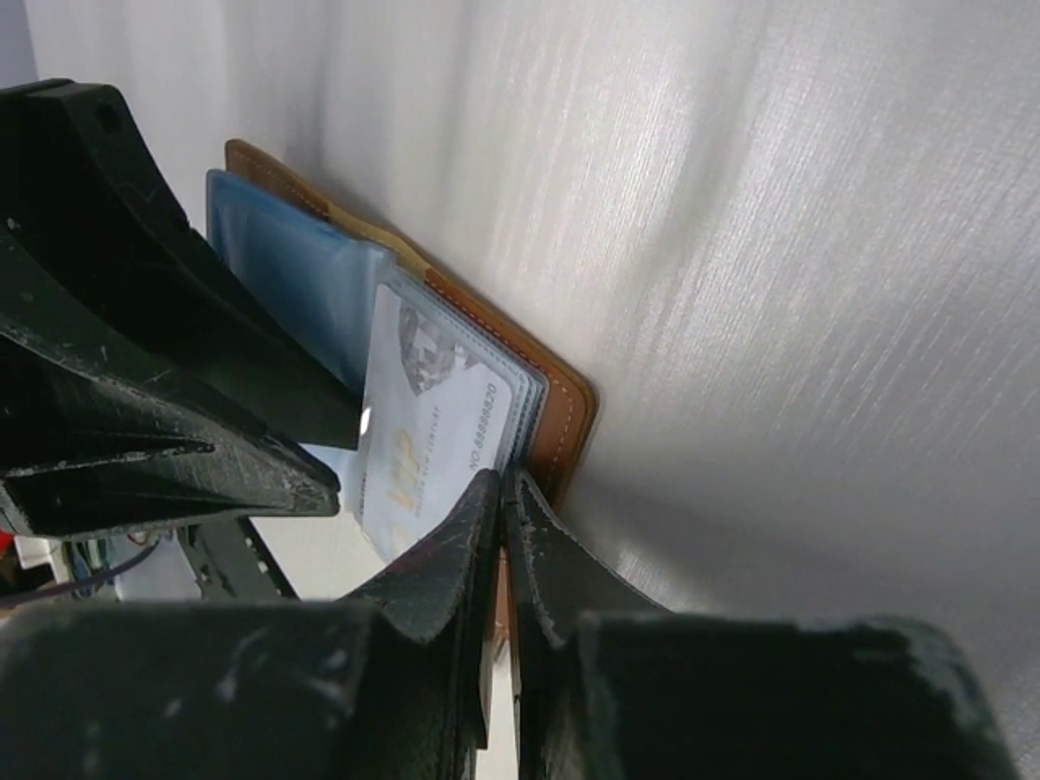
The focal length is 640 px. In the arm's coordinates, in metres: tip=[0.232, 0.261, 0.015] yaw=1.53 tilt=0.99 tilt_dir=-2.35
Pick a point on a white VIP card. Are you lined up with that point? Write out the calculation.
White VIP card: pixel (449, 405)
Going straight down, the gripper lands at: (522, 475)
Error right in the image ≈ -0.018 m
Error up in the image ≈ 0.015 m
Image right, in the arm's axes = (cos(yaw), sin(yaw)) = (cos(1.53), sin(1.53)) = (0.041, 0.999)
Image up, in the arm's axes = (-sin(yaw), cos(yaw)) = (-0.999, 0.041)
Move = error right × image right + error up × image up = -0.018 × (0.041, 0.999) + 0.015 × (-0.999, 0.041) = (-0.016, -0.017) m
Goal = tip + move = (0.232, 0.261) + (-0.016, -0.017) = (0.216, 0.244) m
Length of the move = √((-0.016)² + (-0.017)²) = 0.023 m
Lined up (within 0.02 m)? 0.023 ≥ 0.02, so no
